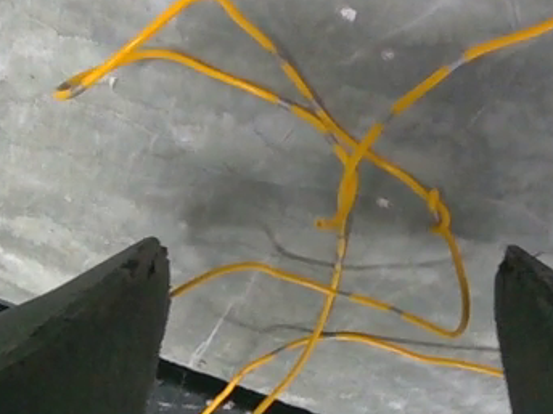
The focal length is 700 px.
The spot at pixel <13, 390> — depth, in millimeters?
87 mm
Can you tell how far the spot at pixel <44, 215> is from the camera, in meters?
0.172 m
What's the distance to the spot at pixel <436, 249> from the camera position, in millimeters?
157 mm
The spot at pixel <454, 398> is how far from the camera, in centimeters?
19.0 cm
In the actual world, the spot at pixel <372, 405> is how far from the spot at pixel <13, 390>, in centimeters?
13.0 cm
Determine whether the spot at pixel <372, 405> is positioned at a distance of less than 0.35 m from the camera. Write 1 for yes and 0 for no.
1
